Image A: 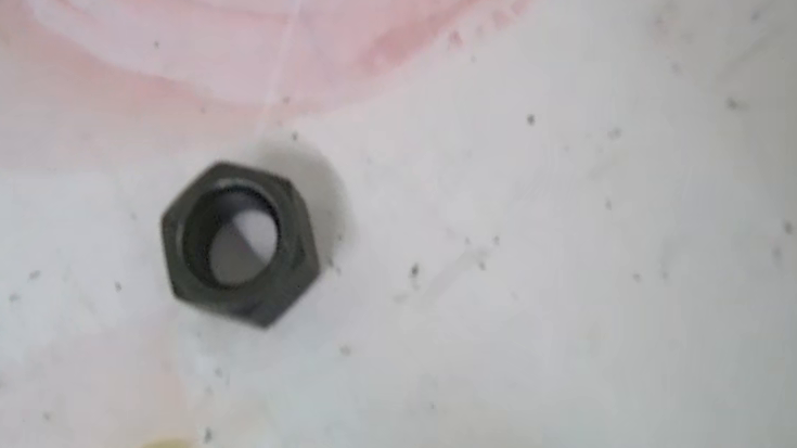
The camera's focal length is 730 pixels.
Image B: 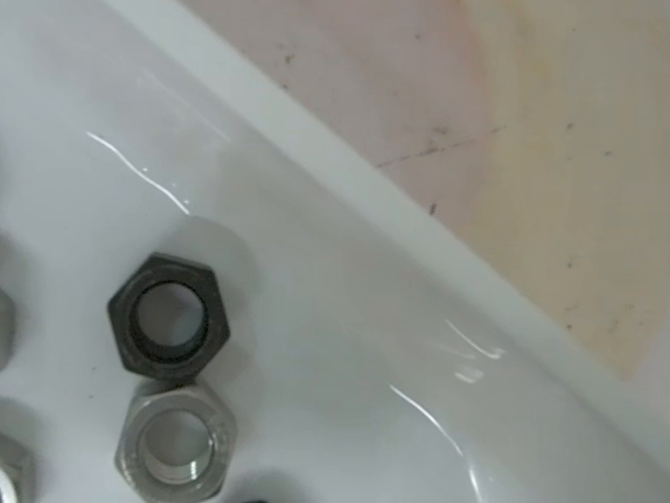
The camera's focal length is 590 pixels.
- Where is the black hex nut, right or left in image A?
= left
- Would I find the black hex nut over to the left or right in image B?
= left
